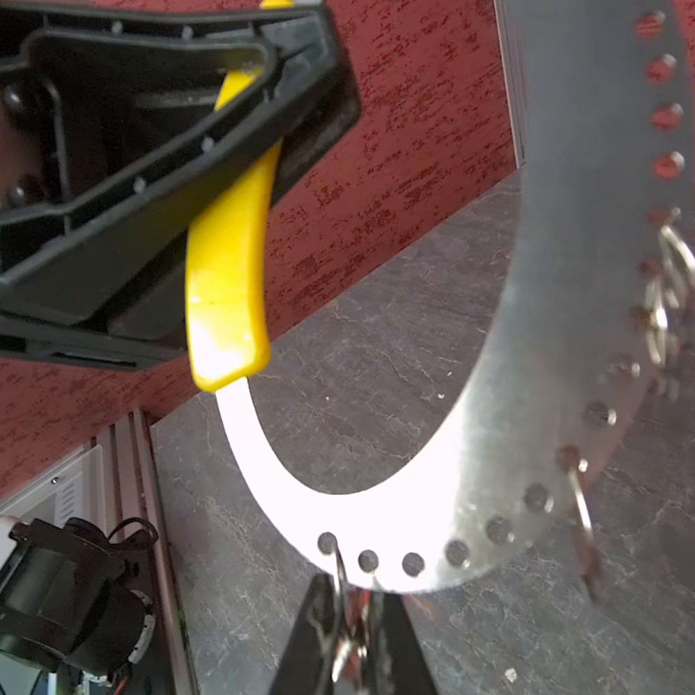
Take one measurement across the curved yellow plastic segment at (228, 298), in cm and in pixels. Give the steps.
Actual size ≈ 4.0 cm
Opposite edges: (224, 385), (234, 182)
Size in pixels = √((234 − 224)² + (385 − 182)²) = 203 px
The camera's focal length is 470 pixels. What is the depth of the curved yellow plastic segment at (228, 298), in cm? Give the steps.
Depth = focal length × actual size / size in pixels = 470 × 4.0 / 203 = 9.3 cm
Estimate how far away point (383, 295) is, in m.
0.646
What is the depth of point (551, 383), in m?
0.079
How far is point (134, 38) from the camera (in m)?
0.100
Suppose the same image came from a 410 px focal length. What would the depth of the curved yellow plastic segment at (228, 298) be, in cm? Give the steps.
Depth = focal length × actual size / size in pixels = 410 × 4.0 / 203 = 8.1 cm
